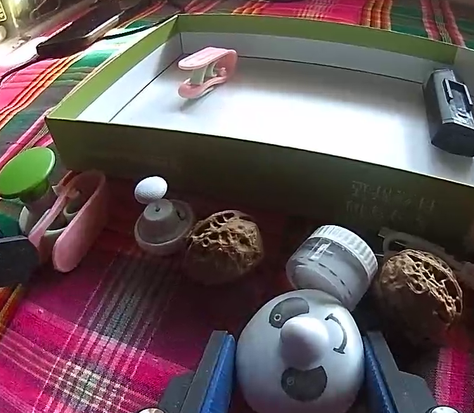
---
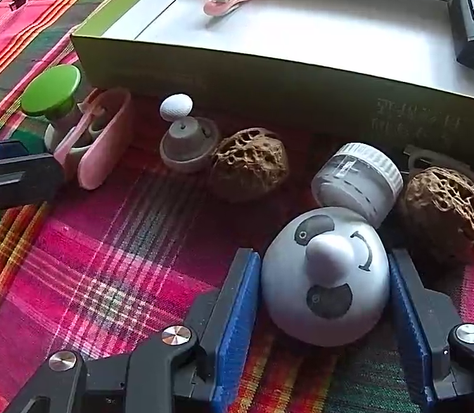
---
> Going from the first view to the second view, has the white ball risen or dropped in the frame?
risen
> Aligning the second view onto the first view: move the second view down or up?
down
